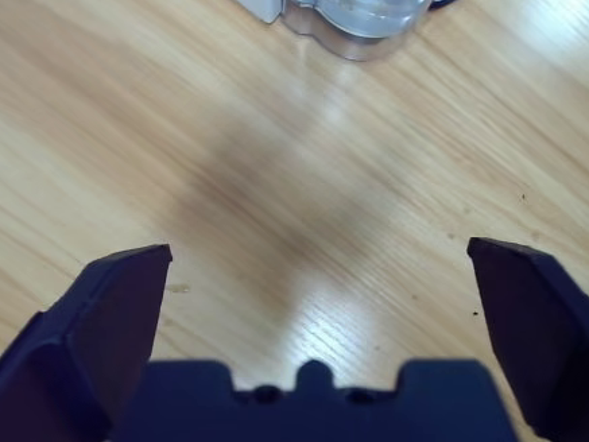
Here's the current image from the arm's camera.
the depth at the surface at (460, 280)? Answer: 23.8cm.
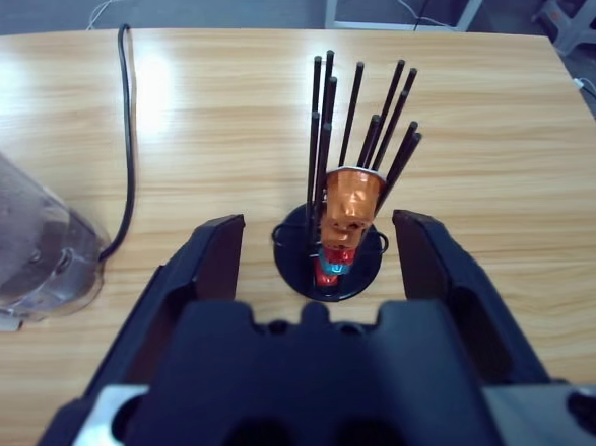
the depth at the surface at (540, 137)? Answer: 38.3cm.
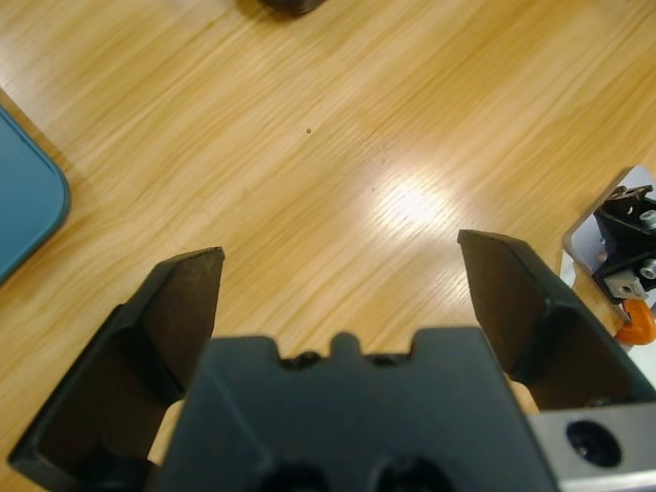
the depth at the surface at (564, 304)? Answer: 6.9cm.
